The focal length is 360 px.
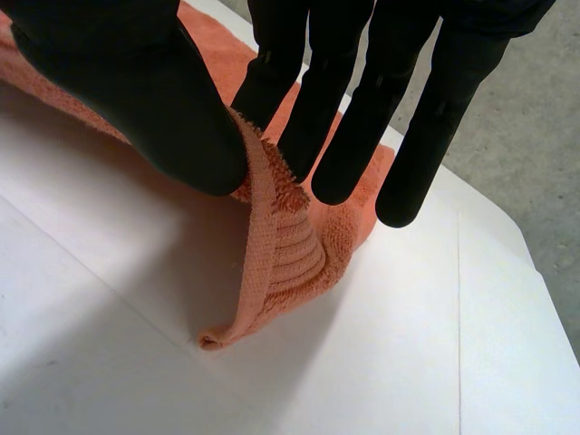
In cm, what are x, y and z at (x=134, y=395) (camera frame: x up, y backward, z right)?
(-6.0, -11.7, -5.0)

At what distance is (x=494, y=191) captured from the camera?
0.581 metres

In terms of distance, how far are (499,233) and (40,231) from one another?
1.649ft

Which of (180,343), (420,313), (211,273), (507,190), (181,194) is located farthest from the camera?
(507,190)

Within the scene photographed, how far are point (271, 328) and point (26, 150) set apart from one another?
143 millimetres

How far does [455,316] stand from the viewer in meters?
0.252

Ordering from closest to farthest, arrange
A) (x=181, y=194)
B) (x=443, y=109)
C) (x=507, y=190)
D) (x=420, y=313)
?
1. (x=443, y=109)
2. (x=181, y=194)
3. (x=420, y=313)
4. (x=507, y=190)

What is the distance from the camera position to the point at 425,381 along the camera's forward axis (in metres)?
0.190

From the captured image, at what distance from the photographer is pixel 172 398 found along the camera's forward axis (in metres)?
0.122

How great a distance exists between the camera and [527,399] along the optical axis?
0.737 feet

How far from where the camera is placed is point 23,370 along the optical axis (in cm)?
10.7

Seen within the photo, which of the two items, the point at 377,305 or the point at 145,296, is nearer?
the point at 145,296

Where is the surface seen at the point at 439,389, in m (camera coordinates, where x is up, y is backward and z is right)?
(-0.094, -0.191, 0.082)

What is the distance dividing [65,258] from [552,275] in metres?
0.708

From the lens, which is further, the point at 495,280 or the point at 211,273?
the point at 495,280

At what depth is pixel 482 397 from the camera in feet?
0.670

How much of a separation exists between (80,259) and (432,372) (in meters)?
0.187

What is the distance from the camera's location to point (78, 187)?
0.170 meters

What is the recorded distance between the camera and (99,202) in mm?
168

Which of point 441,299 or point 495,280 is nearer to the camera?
point 441,299

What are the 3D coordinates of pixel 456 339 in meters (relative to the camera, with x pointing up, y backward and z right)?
(-0.082, -0.232, 0.111)

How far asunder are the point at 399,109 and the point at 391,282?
0.423 meters

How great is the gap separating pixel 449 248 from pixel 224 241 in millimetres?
240
